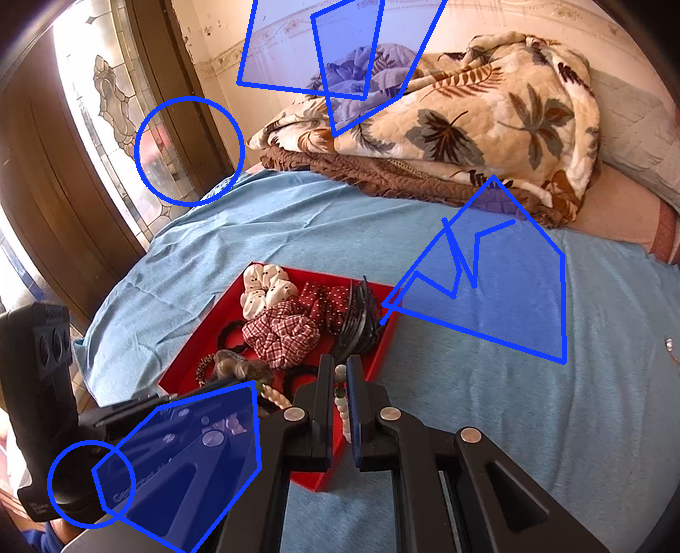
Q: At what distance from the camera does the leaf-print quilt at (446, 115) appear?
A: 13.6 in
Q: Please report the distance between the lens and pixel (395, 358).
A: 11.0 in
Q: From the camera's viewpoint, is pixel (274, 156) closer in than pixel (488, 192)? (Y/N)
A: N
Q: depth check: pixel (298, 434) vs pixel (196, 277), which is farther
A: pixel (196, 277)
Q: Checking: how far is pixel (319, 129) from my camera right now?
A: 20.8 in
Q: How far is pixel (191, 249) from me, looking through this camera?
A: 20.4 in
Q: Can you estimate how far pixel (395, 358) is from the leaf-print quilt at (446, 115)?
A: 16.1 in
